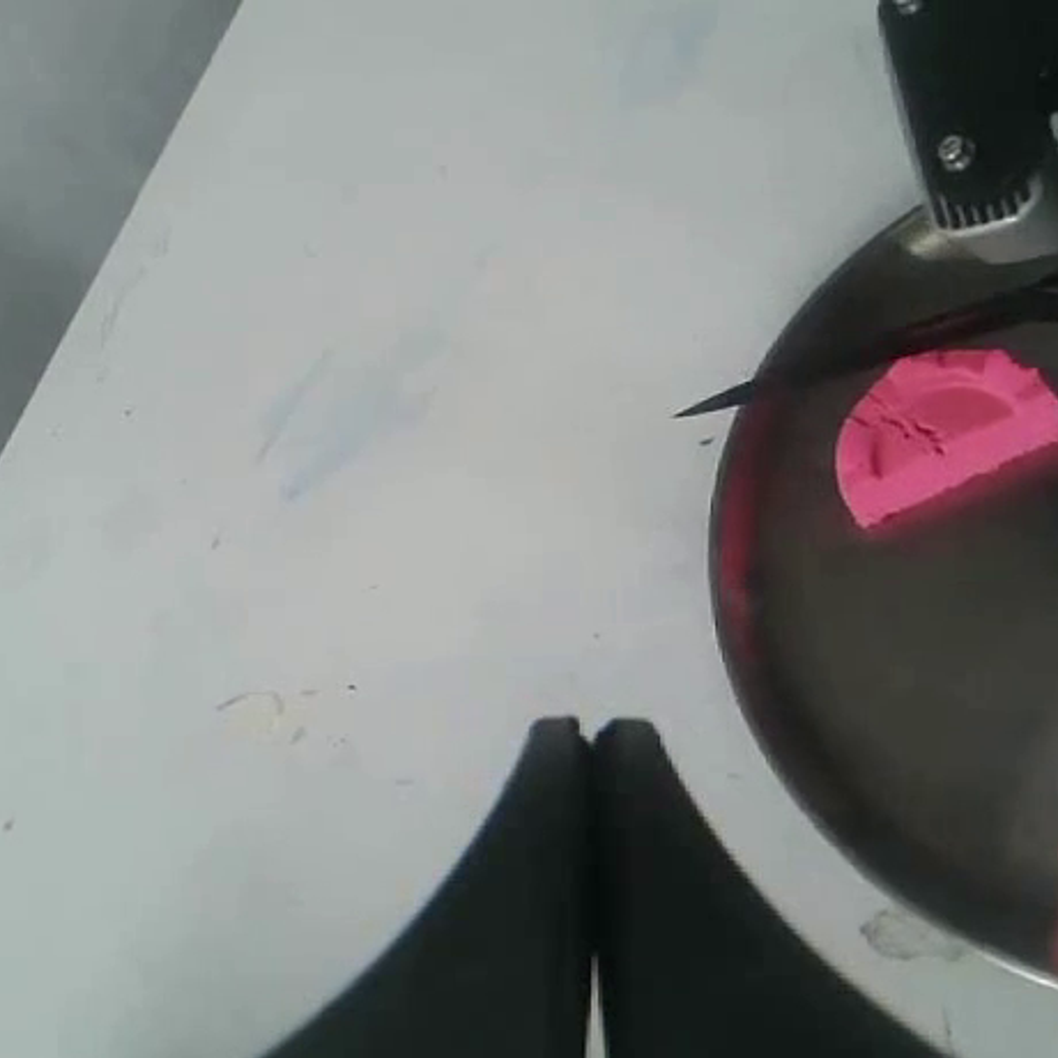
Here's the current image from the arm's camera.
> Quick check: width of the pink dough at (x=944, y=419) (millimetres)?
Around 42 millimetres
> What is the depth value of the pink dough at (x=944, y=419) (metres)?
Around 0.346 metres
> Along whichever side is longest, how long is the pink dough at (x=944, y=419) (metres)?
Around 0.064 metres
